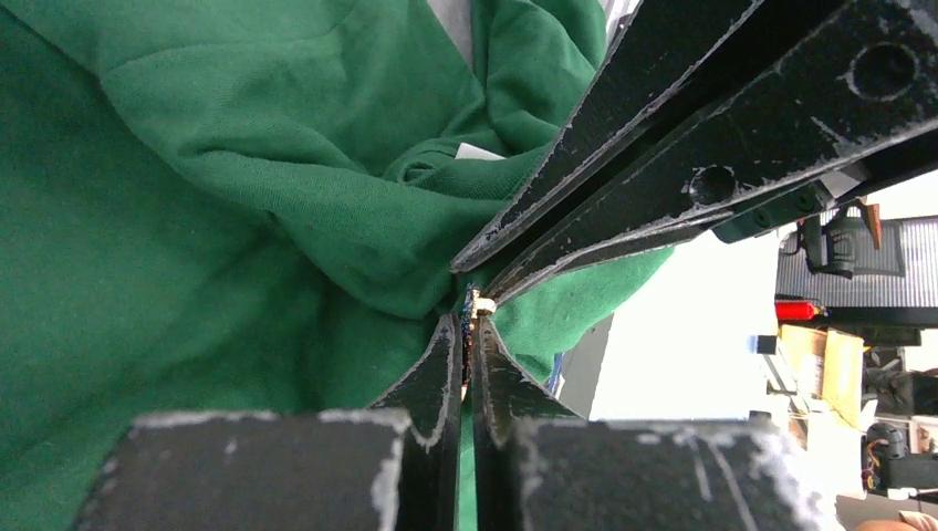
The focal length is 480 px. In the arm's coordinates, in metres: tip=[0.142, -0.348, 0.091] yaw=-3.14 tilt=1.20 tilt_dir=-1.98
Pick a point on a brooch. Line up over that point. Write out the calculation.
Brooch: pixel (481, 305)
Spot straight below the gripper: (385, 329)
Offset right in the picture ≈ -0.010 m (as if seen from straight overhead; perspective puts the point's pixel right of the landing spot)
Offset up in the picture ≈ 0.005 m
Picture right, in the arm's axes = (cos(yaw), sin(yaw)) = (cos(-3.14), sin(-3.14)) = (-1.000, -0.002)
Picture up, in the arm's axes = (-sin(yaw), cos(yaw)) = (0.002, -1.000)
Move = offset right × picture right + offset up × picture up = -0.010 × (-1.000, -0.002) + 0.005 × (0.002, -1.000) = (0.010, -0.005) m
Goal = tip + move = (0.142, -0.348) + (0.010, -0.005) = (0.152, -0.353) m
Distance to move = √(0.010² + (-0.005)²) = 0.011 m
Lined up before moving (within 0.02 m)? 0.011 < 0.02, so yes
